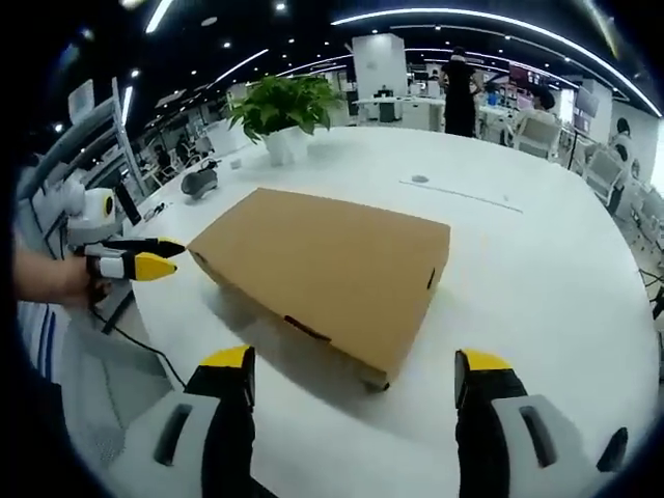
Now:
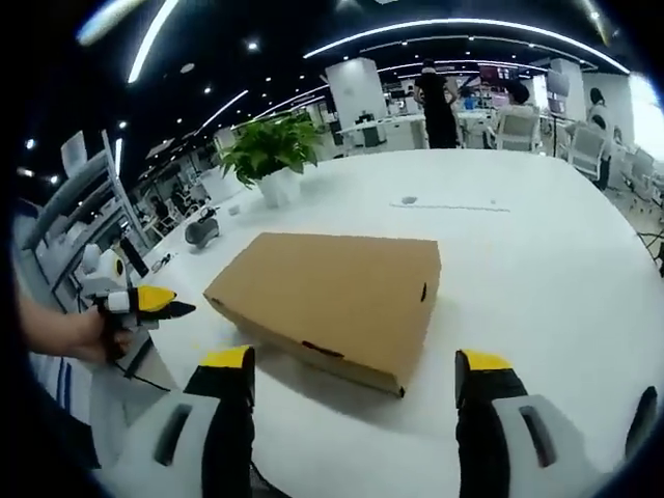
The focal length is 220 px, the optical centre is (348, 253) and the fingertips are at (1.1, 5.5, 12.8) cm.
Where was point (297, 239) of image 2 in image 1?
[296, 198]
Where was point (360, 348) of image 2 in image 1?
[349, 333]
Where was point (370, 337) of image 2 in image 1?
[366, 322]
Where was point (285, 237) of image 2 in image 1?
[283, 195]
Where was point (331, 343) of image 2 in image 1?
[318, 323]
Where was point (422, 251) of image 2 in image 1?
[433, 234]
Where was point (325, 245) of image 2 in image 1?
[327, 208]
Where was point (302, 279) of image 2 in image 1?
[296, 242]
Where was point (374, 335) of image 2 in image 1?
[370, 321]
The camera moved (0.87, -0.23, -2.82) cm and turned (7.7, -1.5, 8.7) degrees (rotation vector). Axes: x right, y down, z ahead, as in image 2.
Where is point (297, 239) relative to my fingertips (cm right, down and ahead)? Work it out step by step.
In image 1: (296, 198)
Lens distortion: small
With the camera's turn undone = (296, 198) rotated by (-7.7, 1.5, -8.7) degrees = (298, 236)
Parallax in y = 236 - 239 = -3 px, too small to triangulate
Depth: about 30.8 cm
Right of the camera: about -7.4 cm
Down from the camera: about -2.1 cm
Offset = (right, down, depth) - fingertips = (-7.4, -2.1, 30.8) - (1.1, 5.5, 12.8) = (-8.5, -7.6, 18.0) cm
If I closed now, would that point be between the fingertips? no
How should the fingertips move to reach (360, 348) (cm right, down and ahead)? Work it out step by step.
In image 1: (349, 333)
Lens distortion: too large to triangulate
Depth: about 15.4 cm
Right of the camera: about 0.9 cm
Down from the camera: about 7.1 cm
Offset = (right, down, depth) - fingertips = (0.9, 7.1, 15.4) - (1.1, 5.5, 12.8) = (-0.2, 1.6, 2.6) cm
If I closed now, would that point be between the fingertips? no
